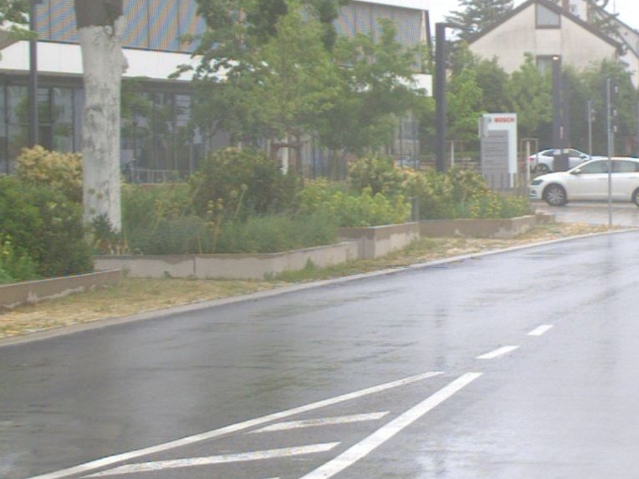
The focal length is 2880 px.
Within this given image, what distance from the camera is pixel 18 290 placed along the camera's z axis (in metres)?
27.9

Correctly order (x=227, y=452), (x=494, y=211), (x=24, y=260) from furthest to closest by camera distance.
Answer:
(x=494, y=211) → (x=24, y=260) → (x=227, y=452)

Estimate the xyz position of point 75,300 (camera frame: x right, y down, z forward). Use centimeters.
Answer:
(-236, 58, 2788)

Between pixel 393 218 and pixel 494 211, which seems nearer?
pixel 393 218

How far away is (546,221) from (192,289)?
2697 centimetres

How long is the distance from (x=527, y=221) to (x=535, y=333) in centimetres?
3095

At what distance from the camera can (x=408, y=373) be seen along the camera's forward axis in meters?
19.6

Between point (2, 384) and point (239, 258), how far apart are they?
7.18 metres

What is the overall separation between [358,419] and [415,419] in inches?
13.5

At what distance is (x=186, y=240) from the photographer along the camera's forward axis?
36.0 meters

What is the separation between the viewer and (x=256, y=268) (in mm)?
34909

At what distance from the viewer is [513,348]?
74.1 ft

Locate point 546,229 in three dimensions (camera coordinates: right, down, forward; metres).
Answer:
(4.13, -0.17, 52.40)

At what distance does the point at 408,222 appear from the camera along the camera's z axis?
46.2 metres

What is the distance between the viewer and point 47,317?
25439mm

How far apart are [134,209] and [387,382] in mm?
18896

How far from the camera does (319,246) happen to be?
37.1 meters

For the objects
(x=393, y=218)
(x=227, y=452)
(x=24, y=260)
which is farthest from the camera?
(x=393, y=218)

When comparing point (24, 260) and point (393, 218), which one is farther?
point (393, 218)

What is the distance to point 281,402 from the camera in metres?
17.2

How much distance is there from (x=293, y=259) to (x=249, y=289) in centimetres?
522

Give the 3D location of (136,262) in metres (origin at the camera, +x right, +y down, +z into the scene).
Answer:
(-2.09, 0.26, 32.96)
